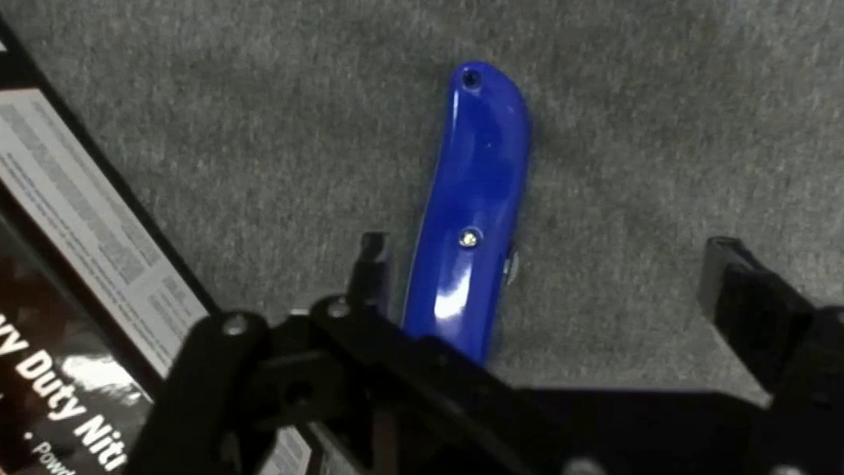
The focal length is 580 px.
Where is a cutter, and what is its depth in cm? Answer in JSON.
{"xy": [472, 198], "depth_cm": 19.5}
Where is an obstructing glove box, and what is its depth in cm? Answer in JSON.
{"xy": [47, 269], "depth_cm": 15.1}
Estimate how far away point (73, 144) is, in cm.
18.7
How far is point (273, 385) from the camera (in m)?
0.110
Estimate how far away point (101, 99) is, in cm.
19.6
